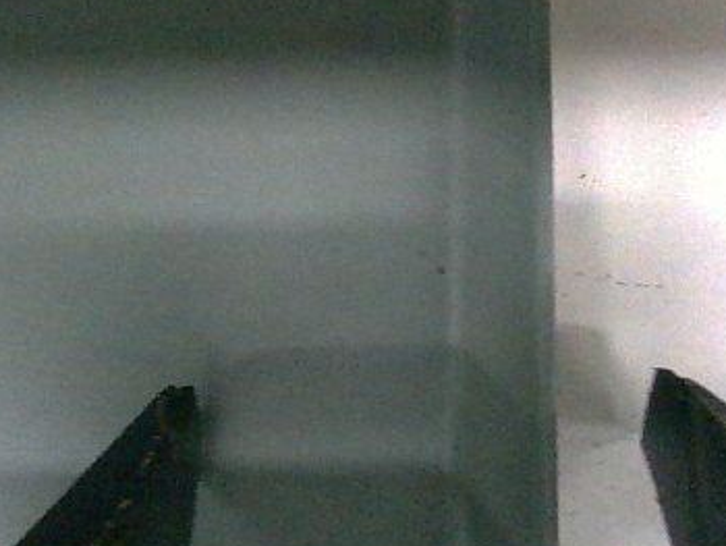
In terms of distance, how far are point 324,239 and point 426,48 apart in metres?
0.028

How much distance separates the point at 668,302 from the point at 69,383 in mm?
76

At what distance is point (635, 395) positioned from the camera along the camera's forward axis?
4.13 inches

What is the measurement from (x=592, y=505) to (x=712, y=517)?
0.017 metres

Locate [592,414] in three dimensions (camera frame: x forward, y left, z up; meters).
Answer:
(0.104, -0.028, -0.017)

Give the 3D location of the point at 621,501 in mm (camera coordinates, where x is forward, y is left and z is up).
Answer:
(103, -31, -27)

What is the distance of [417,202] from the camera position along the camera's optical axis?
0.346 ft

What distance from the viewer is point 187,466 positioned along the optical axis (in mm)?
94

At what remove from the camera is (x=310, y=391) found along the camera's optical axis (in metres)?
0.105

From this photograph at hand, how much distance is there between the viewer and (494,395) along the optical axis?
0.336ft

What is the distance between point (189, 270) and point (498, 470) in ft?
0.148

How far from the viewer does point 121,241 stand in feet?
0.345

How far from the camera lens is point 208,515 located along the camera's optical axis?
10.4 centimetres

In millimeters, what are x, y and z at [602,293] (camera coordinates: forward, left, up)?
(105, -30, -2)

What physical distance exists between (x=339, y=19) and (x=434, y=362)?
0.149 feet

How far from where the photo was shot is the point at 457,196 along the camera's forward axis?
0.346 ft

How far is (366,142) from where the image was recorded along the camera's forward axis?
0.347ft
